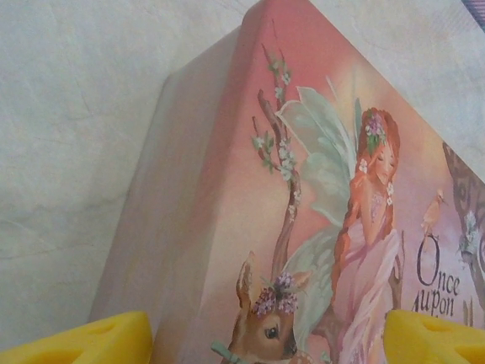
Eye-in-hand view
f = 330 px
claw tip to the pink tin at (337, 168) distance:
62 mm
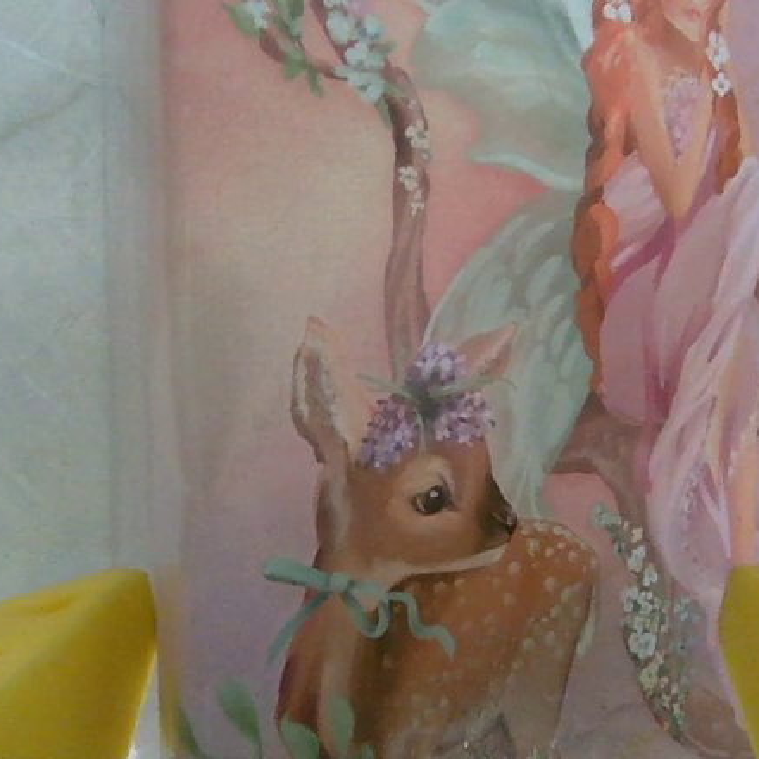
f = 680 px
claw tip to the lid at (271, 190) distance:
59 mm
